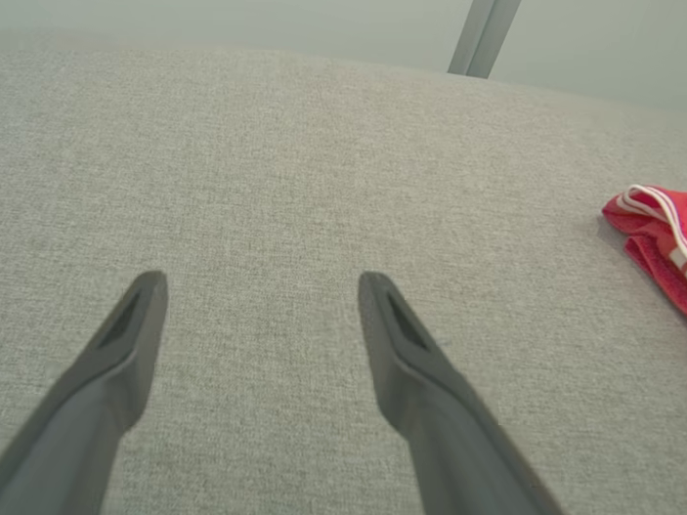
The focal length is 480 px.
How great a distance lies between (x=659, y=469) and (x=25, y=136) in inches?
12.72

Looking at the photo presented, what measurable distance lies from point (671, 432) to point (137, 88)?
329mm

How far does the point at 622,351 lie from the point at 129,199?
0.228 m

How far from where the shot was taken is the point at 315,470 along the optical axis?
0.158 meters

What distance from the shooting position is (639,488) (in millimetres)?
185

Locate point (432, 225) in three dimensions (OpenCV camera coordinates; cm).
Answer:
(4.3, -1.6, 25.6)

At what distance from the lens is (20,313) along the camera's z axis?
0.162 m

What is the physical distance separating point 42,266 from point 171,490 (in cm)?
10.5

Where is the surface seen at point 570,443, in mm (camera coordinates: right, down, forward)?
(80, 67, 189)

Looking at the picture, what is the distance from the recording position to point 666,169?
366 millimetres

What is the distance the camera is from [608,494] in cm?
18.0

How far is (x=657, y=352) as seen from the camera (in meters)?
0.230

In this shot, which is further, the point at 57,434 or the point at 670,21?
the point at 670,21

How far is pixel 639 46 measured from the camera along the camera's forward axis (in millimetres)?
815

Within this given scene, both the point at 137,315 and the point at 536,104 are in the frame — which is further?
the point at 536,104

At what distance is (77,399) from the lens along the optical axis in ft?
0.226

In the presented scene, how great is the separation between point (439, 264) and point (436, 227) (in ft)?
0.088

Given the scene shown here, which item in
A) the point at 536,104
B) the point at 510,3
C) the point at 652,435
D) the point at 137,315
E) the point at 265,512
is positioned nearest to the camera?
the point at 137,315

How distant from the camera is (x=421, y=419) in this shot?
0.082 meters

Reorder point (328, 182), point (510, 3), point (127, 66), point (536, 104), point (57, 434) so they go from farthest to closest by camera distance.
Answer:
point (510, 3) → point (536, 104) → point (127, 66) → point (328, 182) → point (57, 434)

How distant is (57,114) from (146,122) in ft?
0.174

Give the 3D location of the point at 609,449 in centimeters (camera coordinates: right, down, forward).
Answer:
(9.5, 6.9, 19.1)

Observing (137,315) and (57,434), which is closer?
(57,434)
